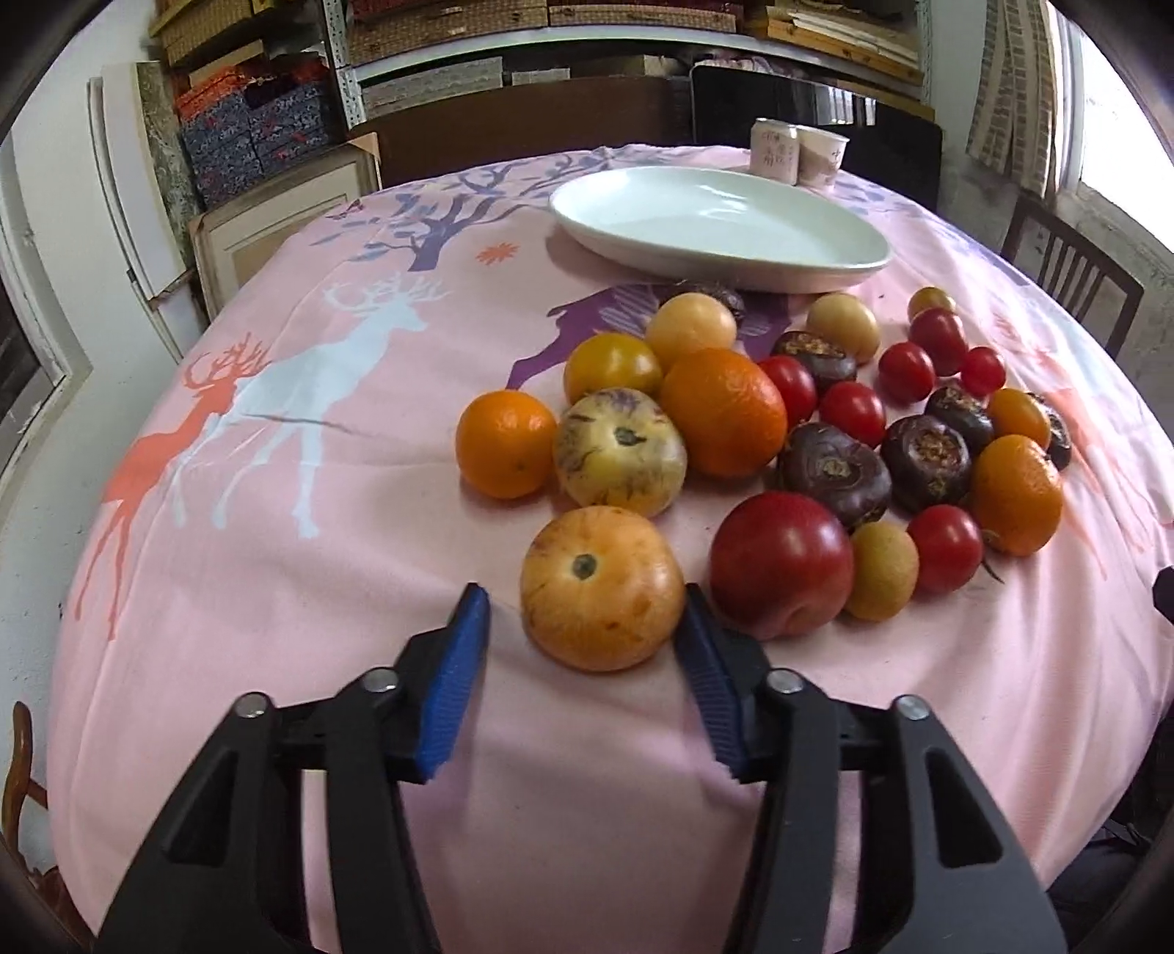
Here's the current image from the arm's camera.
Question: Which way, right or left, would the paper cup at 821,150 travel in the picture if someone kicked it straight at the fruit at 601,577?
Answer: Left

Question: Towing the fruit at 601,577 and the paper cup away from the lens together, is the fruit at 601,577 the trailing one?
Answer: Yes

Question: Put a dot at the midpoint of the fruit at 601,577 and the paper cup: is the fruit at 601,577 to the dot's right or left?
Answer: Left

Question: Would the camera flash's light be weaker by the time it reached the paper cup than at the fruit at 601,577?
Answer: Yes

